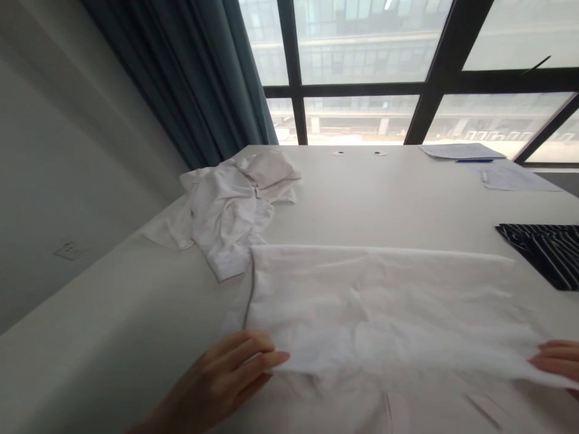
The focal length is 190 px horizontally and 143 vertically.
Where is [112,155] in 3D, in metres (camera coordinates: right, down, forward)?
(-1.064, -0.502, 1.352)

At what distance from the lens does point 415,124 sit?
3.575 feet

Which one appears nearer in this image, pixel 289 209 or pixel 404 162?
pixel 289 209

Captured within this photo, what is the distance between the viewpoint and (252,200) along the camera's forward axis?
1.764 feet

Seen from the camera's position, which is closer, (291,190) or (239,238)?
(239,238)

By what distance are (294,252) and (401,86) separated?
1.41 metres

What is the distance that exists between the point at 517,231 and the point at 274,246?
1.802 feet

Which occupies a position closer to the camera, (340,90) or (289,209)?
(289,209)

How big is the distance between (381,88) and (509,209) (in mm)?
1176

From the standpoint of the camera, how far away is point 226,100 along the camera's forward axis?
1122 mm

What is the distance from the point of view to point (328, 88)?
112.5 centimetres

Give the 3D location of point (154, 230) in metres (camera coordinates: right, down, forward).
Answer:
(-0.326, 0.046, 0.529)

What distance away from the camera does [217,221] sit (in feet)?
1.60

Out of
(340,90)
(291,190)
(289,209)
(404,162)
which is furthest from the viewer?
(340,90)

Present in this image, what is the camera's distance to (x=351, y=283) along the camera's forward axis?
1.057ft

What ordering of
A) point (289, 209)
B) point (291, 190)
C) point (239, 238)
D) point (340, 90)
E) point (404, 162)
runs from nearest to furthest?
1. point (239, 238)
2. point (289, 209)
3. point (291, 190)
4. point (404, 162)
5. point (340, 90)

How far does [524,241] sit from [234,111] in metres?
1.46

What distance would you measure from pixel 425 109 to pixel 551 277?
4.206 ft

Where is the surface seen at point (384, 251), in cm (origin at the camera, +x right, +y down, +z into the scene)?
(19.6, 9.7, 36.5)

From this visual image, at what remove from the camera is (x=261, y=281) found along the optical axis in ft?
1.14

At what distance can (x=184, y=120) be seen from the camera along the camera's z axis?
1.23 meters

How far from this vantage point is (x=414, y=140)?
116.1 cm

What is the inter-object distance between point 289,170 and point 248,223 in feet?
0.89
